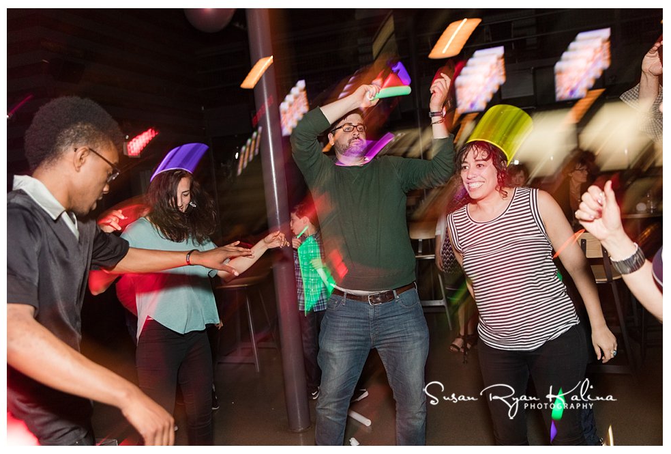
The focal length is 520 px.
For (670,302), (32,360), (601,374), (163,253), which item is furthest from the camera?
(601,374)

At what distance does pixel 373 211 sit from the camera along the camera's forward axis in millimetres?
2256

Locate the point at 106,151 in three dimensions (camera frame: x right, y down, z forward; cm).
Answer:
(-76, -25, 171)

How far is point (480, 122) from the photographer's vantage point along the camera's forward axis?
2231 millimetres

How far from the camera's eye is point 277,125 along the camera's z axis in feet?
9.75

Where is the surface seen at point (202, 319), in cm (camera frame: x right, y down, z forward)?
(-62, 43, 242)

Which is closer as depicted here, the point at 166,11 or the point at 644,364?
the point at 644,364

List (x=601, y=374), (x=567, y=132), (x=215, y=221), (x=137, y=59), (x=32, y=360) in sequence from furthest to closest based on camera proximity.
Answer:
(x=567, y=132), (x=137, y=59), (x=601, y=374), (x=215, y=221), (x=32, y=360)

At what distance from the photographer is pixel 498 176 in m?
2.10

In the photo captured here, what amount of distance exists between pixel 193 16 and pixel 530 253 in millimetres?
3231

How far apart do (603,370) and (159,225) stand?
303 cm

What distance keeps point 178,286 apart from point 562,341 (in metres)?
1.67

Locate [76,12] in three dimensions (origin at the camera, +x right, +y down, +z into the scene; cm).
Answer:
(-260, -215, 520)

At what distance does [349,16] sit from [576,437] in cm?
623

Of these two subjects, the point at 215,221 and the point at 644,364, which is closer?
the point at 215,221

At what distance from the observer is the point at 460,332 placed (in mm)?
4341

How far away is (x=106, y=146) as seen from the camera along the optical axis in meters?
1.71

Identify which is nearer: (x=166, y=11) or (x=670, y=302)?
(x=670, y=302)

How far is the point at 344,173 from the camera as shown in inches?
92.0

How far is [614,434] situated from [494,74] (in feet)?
17.6

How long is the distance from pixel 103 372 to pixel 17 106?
4238 millimetres

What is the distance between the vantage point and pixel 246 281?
450cm

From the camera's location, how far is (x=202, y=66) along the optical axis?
7.40m
